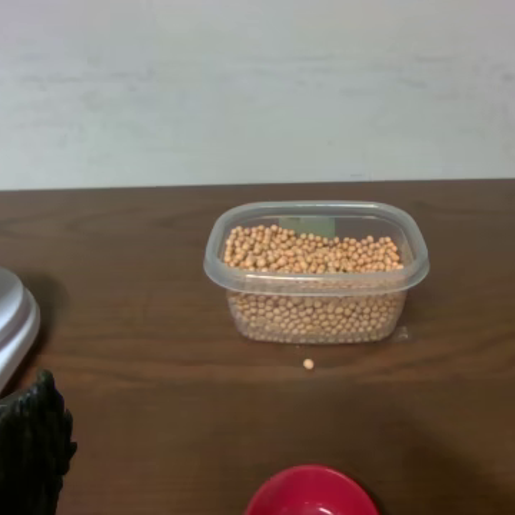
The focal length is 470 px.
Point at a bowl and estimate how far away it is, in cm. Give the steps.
Position in the image: (311, 491)
Opposite edges: (258, 489), (362, 489)
Apparent size = 362 − 258 = 104 px
Physical size ≈ 4.9 cm
Distance from the camera = focal length × physical size ÷ apparent size = 470 × 4.9 ÷ 104 = 22.1 cm
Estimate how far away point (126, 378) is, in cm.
32.7
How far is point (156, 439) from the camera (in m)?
0.284
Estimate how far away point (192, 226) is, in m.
0.520
